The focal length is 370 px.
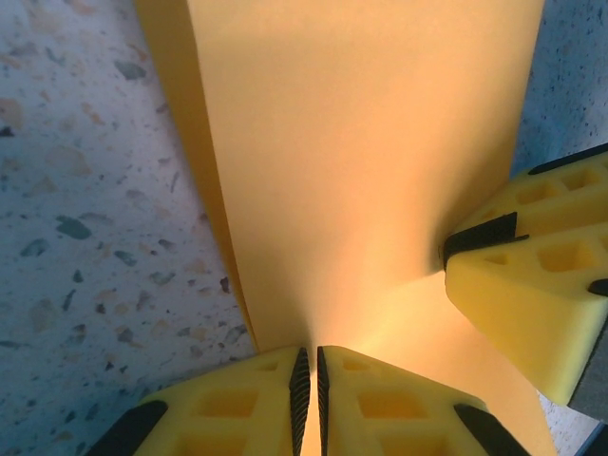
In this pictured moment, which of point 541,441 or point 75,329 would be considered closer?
point 75,329

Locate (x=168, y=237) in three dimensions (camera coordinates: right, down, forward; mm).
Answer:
(-25, 2, 67)

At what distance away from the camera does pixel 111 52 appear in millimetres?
56

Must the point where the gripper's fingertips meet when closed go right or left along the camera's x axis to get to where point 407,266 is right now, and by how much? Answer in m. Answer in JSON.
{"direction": "right", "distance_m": 0.029}

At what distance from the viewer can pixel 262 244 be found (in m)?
0.078

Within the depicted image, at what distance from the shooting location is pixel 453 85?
0.325 feet

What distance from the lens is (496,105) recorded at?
113mm

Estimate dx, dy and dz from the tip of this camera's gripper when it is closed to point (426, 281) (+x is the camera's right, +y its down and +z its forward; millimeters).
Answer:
(36, -18, 21)

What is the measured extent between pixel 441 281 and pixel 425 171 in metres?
0.039

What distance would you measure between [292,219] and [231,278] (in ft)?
0.059

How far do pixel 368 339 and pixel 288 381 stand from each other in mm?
40

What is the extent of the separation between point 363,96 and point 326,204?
0.084 feet

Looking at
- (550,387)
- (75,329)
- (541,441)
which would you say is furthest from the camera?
(541,441)

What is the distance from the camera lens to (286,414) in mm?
62

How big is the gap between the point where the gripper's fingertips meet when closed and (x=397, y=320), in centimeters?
3.3

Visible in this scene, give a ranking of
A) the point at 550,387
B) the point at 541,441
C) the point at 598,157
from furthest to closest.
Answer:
the point at 541,441 → the point at 598,157 → the point at 550,387

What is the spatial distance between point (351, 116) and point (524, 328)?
0.065m

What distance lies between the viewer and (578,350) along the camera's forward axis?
0.079 meters

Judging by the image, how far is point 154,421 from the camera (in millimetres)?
58

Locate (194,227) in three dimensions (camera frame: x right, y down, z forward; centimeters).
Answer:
(-2.1, 0.0, 7.0)

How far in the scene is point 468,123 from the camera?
0.107 meters

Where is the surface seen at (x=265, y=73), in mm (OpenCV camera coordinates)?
(-7, -29, 69)

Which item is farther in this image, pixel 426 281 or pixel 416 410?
pixel 426 281

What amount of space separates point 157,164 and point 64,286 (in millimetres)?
25

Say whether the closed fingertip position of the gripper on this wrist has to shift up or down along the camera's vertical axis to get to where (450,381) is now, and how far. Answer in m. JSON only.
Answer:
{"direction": "down", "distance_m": 0.023}

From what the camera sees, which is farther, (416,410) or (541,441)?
(541,441)

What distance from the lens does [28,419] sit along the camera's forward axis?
61mm
